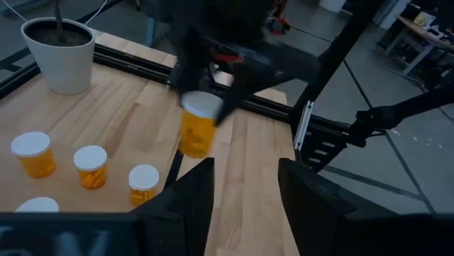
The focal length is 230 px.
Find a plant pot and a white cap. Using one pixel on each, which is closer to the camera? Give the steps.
Plant pot: pixel (65, 61), depth ≈ 49.9 cm
White cap: pixel (144, 174), depth ≈ 36.2 cm
Depths: 36.2 < 49.9
Closer: white cap
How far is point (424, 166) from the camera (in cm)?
269.8
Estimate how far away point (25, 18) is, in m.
2.23
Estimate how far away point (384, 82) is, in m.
4.35
